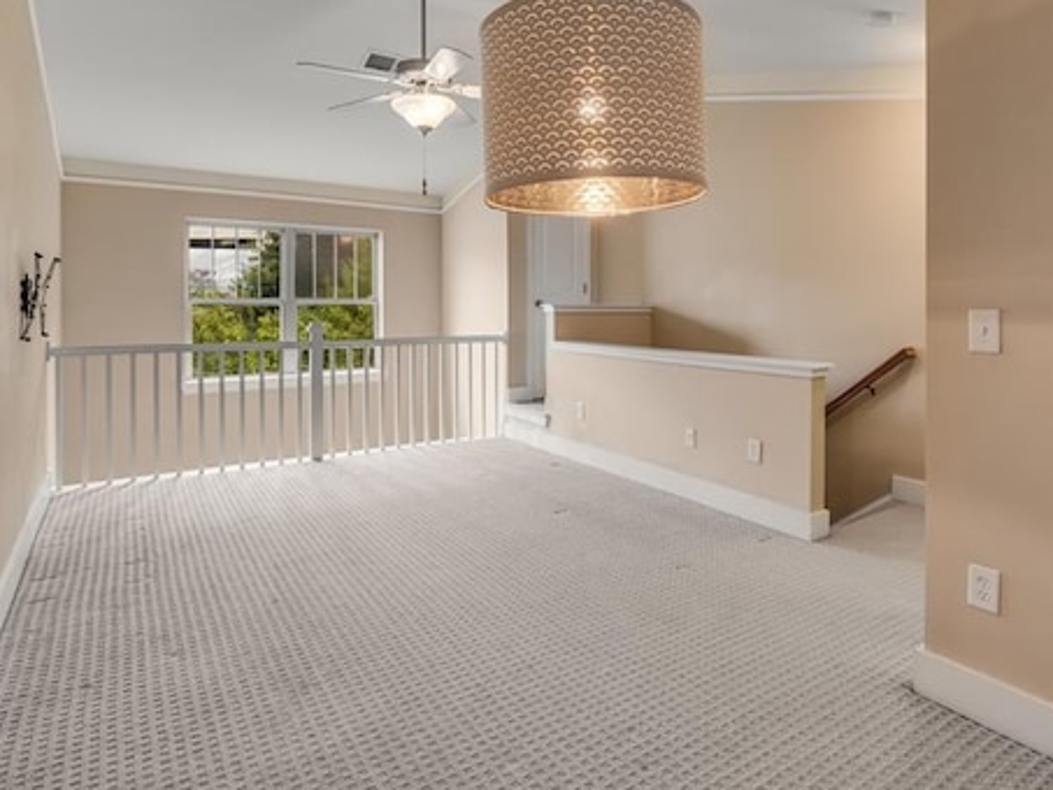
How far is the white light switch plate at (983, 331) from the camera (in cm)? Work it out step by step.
Edge pixels: (983, 308), (984, 354)
Physical span ≈ 12.9 cm
Apparent span = √((984 - 983)² + (354 - 308)²) = 46 px
Focal length ≈ 710 px
Distance from the camera = focal length × physical span / apparent span = 710 × 12.9 / 46 = 199.1 cm
